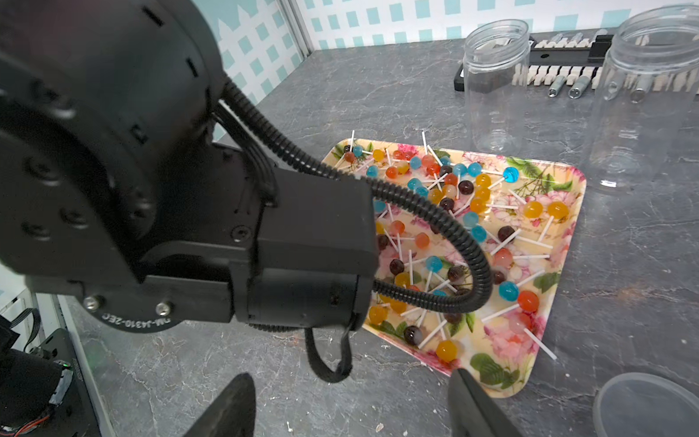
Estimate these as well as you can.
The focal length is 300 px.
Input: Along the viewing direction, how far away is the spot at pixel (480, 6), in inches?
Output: 21.0 inches
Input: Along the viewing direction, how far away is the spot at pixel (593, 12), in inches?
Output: 17.8 inches
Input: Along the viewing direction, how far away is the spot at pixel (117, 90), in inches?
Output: 2.9 inches
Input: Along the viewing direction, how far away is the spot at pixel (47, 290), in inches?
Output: 4.1 inches
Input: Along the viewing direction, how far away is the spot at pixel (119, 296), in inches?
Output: 4.4 inches
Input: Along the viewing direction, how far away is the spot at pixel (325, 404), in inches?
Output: 9.4 inches
